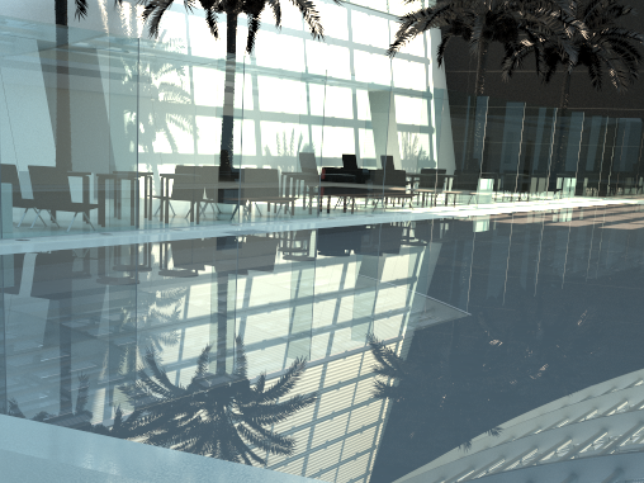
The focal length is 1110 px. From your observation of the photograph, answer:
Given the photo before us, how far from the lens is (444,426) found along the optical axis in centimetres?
550

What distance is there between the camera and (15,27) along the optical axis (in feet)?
46.9

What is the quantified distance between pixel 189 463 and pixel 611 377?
3462 mm

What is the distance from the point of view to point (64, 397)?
18.7 ft

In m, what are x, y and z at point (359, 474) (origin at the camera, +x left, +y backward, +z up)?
(-0.16, -4.55, -0.96)

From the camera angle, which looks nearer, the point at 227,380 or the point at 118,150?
the point at 227,380

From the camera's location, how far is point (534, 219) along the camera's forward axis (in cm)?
2538

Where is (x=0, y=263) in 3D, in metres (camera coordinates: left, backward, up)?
(3.45, -11.92, -0.21)

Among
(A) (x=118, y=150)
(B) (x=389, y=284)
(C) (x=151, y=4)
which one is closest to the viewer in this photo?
(B) (x=389, y=284)

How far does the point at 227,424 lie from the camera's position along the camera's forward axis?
531cm

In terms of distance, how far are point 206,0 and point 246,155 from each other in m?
8.05

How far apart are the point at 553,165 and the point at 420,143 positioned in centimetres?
994

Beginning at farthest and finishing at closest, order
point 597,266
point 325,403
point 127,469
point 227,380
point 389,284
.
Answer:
point 597,266
point 389,284
point 227,380
point 325,403
point 127,469

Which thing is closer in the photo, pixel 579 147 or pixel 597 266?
pixel 597 266

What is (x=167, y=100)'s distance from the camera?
56.5 ft

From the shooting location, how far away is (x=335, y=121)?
2200 cm

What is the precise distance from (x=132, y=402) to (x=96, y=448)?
3.18 feet

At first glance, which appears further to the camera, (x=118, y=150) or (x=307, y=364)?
(x=118, y=150)

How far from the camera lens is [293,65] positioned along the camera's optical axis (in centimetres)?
2044

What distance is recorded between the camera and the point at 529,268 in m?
14.1

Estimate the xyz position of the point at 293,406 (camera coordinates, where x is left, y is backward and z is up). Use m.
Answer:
(0.14, -5.77, -0.85)

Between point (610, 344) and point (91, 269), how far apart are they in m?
5.65

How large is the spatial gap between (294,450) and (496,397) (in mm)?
1771
